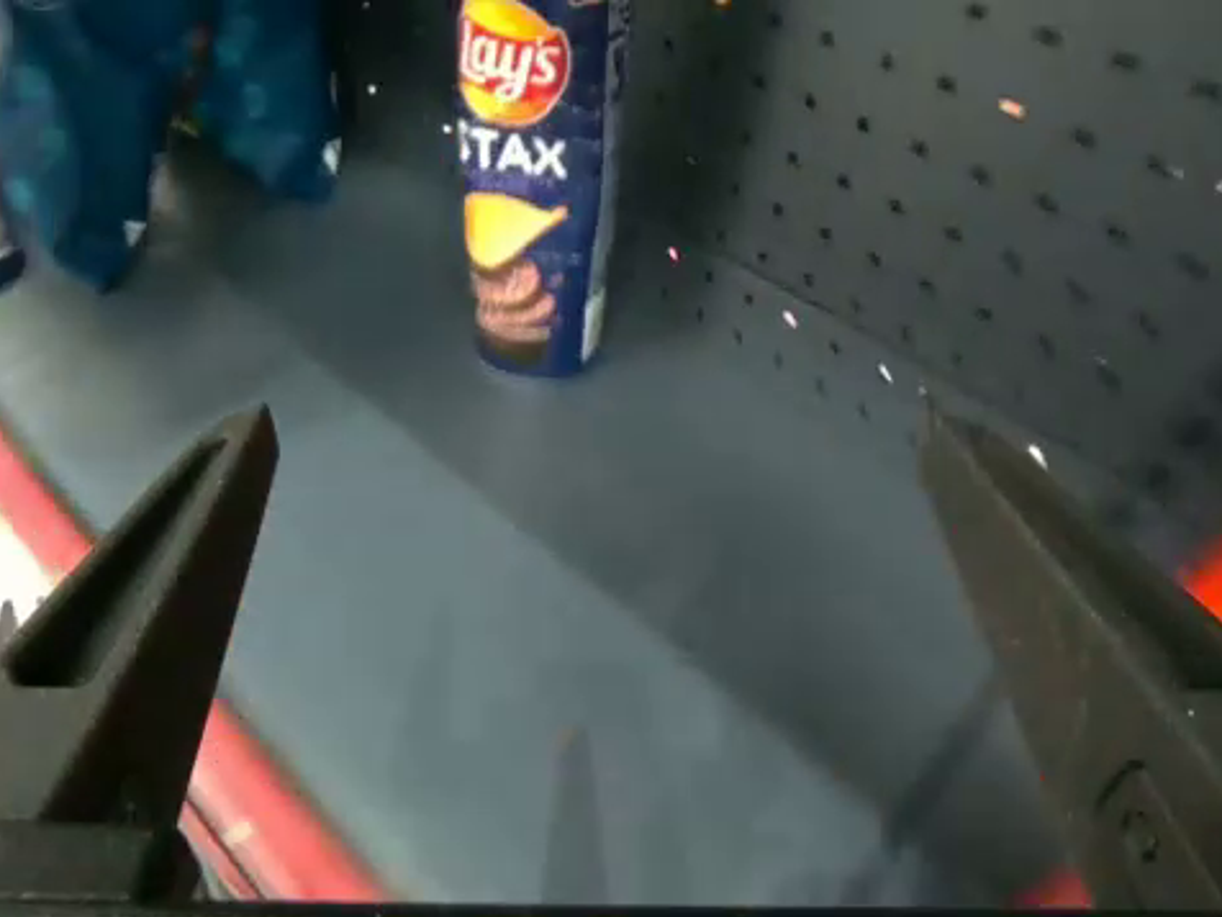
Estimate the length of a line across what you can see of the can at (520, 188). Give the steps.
True size ≈ 6.2 cm
Edges: (465, 188), (614, 188)
Apparent size = 614 − 465 = 149 px
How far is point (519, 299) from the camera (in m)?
0.379
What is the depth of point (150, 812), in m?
0.081
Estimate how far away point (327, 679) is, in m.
0.315
